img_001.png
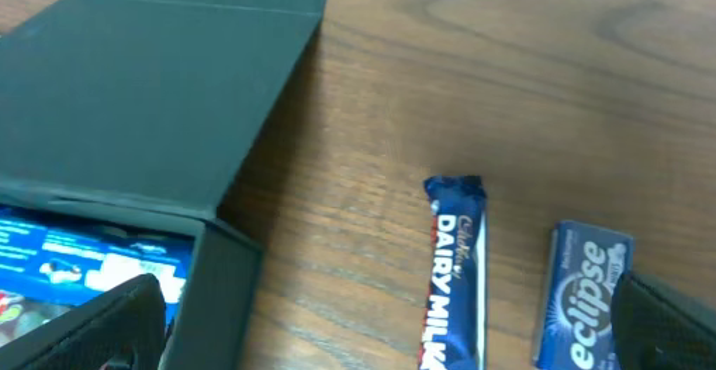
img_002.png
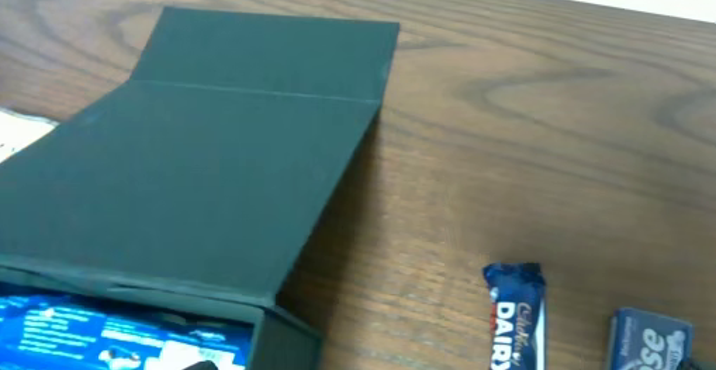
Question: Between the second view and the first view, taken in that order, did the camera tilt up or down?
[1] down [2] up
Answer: [1] down

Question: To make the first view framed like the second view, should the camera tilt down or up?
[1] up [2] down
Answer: [1] up

